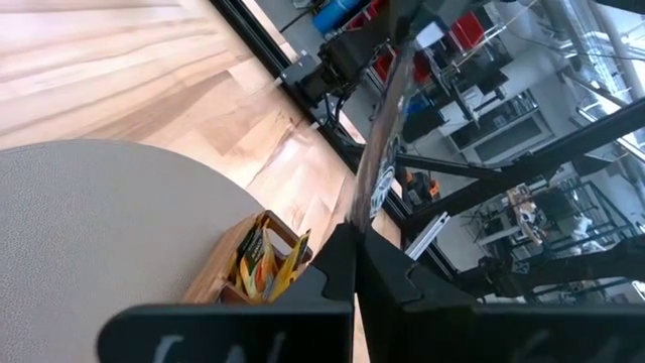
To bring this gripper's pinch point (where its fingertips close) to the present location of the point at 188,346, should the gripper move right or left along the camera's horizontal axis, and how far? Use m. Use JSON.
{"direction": "left", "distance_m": 0.025}

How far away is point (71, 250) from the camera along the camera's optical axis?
0.230 meters

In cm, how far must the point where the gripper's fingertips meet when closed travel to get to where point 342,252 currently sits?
2.8

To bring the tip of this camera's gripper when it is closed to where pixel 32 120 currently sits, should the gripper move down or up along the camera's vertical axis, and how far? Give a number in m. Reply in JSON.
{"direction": "up", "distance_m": 0.069}

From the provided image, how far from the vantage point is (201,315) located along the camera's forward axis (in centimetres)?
3.3

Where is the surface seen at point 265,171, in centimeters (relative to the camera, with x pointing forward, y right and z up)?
(45.4, -8.3, 1.8)

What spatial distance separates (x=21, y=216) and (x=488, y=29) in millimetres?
4691

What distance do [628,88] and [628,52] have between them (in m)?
0.421

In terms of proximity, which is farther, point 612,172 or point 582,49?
point 612,172

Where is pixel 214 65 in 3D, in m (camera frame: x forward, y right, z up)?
(0.482, -0.165, 0.177)

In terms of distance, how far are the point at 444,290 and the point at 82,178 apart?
0.966 feet

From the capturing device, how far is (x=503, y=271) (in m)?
0.748

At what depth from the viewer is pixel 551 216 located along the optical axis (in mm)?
4498

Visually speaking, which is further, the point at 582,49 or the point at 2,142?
the point at 582,49

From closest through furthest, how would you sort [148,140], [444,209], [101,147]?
[101,147], [148,140], [444,209]

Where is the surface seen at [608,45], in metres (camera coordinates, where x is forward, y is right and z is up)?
(3.638, 3.187, 1.562)

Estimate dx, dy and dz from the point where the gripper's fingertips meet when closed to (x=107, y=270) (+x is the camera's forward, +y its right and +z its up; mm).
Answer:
(132, -173, -45)

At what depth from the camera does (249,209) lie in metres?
0.391

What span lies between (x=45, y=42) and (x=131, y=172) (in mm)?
141

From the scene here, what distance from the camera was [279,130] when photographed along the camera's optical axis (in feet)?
1.769

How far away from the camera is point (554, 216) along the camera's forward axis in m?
4.490

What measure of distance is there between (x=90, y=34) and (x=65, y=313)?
0.918ft

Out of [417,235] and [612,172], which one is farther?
[612,172]

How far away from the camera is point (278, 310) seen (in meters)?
0.034

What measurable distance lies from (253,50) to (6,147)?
44.1cm

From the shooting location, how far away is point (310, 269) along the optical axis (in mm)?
73

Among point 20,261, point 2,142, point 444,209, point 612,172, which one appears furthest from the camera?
point 612,172
